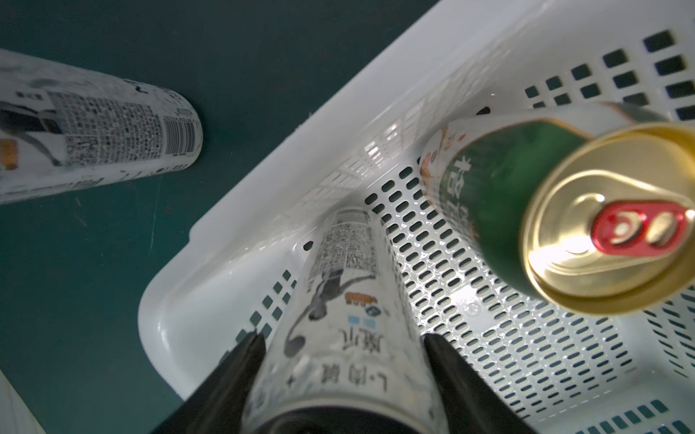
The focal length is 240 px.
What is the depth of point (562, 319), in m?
0.200
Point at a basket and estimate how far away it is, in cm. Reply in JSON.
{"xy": [582, 373], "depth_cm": 21.2}
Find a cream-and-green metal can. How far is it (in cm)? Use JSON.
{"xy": [563, 188], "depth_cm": 6.9}
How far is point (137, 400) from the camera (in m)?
0.269
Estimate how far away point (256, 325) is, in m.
0.151
